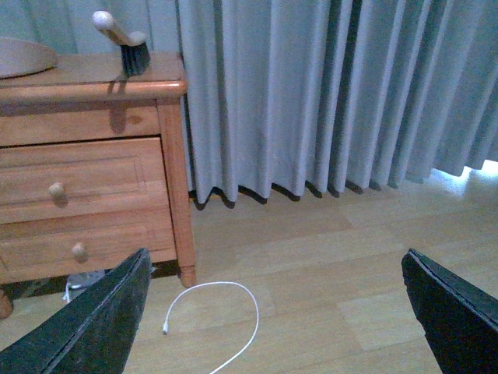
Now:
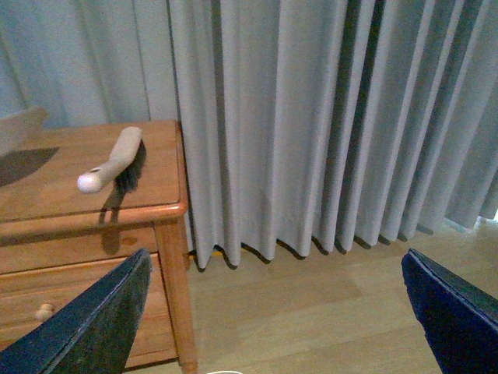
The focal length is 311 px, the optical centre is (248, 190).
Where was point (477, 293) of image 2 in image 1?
on the gripper
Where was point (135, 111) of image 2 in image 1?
hidden
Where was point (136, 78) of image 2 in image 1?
hidden
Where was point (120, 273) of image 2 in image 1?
on the gripper
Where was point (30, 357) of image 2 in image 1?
on the gripper
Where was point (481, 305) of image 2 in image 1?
on the gripper
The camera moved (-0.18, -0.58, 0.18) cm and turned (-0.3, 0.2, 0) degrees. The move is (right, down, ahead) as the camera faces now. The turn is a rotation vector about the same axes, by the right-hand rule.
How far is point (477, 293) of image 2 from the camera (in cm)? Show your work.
In image 1: it moves with the camera, so can't triangulate
Depth by eye ~ 7.7 cm
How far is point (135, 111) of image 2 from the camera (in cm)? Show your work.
In image 1: hidden, so can't triangulate
Depth by eye ~ 78.2 cm
